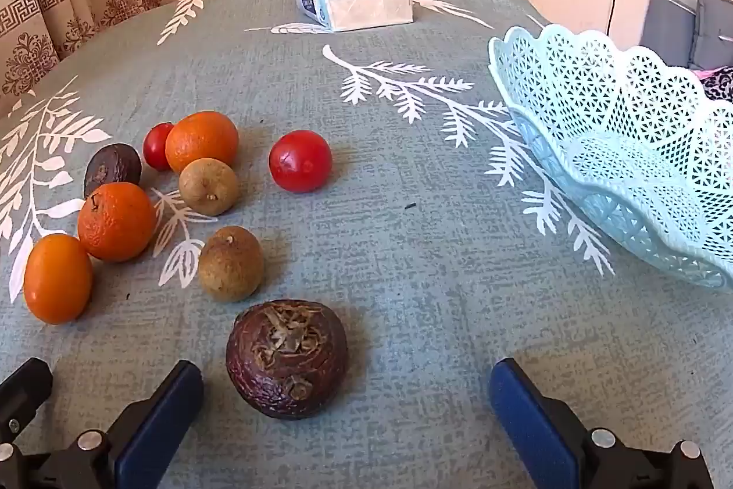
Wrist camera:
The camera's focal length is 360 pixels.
measured depth of the wrinkled dark fruit near [286, 346]:
0.097 metres.
required jaw opening for the wrinkled dark fruit near [286, 346]:
0.036 metres.
the orange near [118, 216] distance from viewpoint:
0.129 metres.
